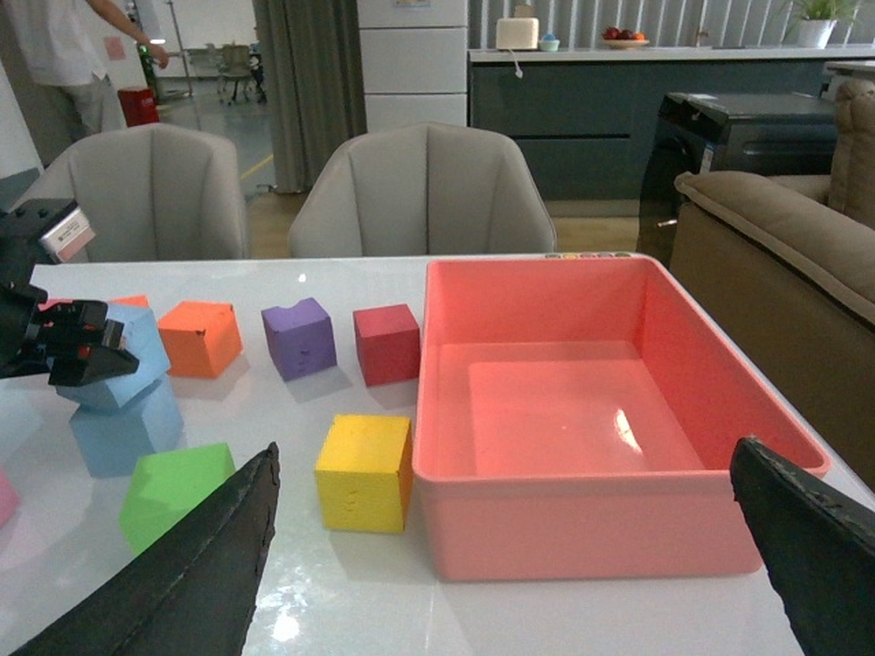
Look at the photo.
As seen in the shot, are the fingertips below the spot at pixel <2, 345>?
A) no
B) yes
B) yes
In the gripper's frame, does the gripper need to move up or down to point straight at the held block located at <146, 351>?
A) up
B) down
B) down
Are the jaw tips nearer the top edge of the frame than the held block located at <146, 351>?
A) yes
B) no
B) no
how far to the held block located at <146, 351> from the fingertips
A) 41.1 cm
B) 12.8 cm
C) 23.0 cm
A) 41.1 cm
